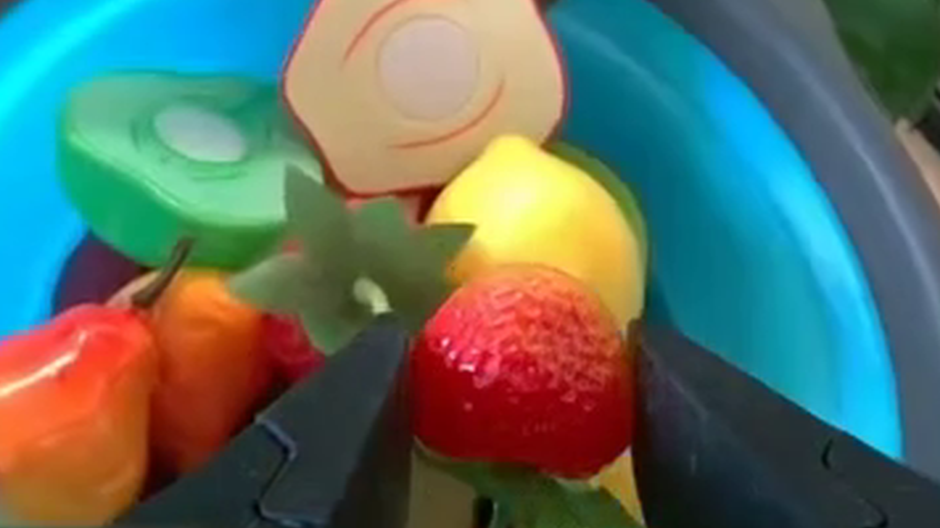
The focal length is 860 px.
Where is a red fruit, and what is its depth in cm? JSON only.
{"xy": [521, 381], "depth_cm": 9.4}
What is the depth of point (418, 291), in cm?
13.4
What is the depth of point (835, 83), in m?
0.18
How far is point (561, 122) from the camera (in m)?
0.18
